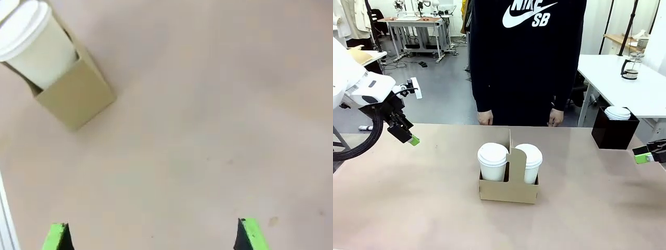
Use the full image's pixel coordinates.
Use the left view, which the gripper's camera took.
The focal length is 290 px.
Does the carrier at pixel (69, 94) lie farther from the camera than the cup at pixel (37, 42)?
yep

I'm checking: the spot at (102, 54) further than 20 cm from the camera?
yep

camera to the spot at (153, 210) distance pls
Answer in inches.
roughly 12.5 in

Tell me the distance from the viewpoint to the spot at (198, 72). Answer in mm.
roughly 395 mm

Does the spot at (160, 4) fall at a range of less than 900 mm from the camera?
yep

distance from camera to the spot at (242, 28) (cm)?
roughly 40.9 cm

